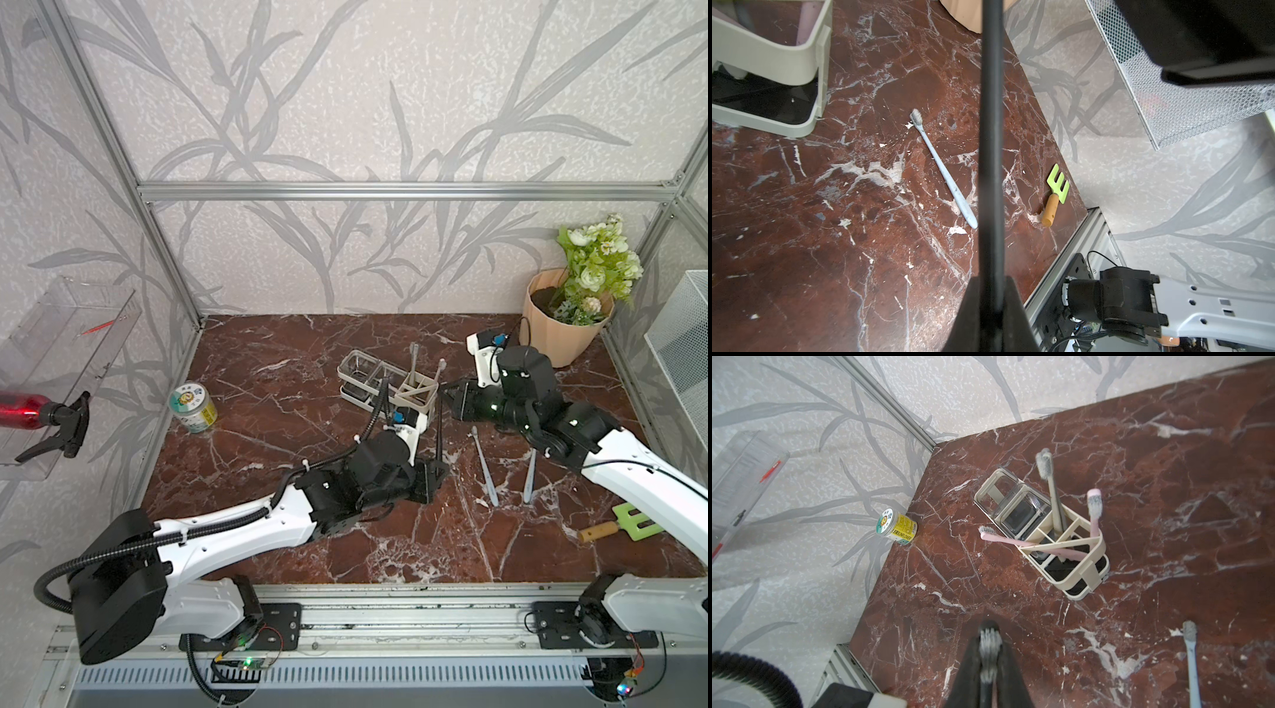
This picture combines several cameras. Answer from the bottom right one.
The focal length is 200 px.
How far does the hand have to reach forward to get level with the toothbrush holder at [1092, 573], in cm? 14.0 centimeters.
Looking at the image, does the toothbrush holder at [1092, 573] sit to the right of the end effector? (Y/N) Y.
